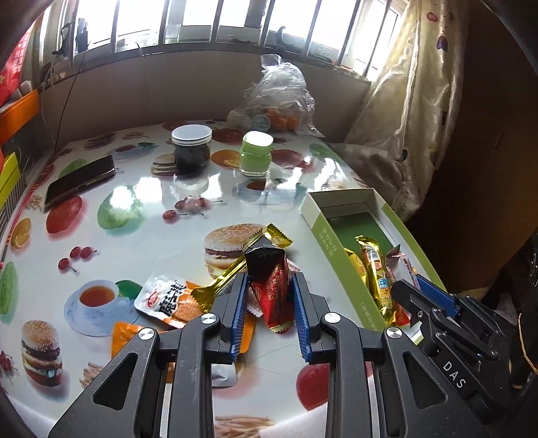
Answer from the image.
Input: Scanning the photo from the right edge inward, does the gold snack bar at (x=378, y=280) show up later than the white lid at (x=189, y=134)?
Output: no
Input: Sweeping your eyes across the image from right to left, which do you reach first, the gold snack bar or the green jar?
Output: the gold snack bar
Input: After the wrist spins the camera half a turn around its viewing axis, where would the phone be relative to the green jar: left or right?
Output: right
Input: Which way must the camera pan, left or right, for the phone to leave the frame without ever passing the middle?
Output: right
